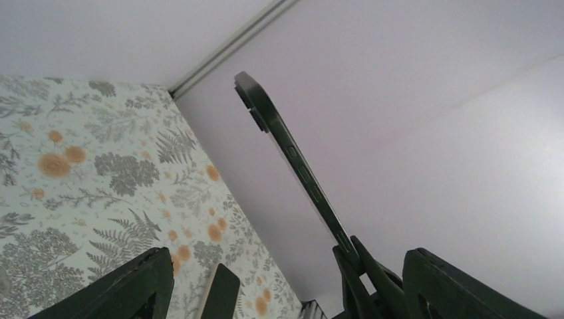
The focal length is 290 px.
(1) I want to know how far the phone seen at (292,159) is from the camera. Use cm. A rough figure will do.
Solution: ~14 centimeters.
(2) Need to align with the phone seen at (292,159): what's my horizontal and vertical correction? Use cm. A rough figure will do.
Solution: Right 0 centimeters, up 1 centimeter.
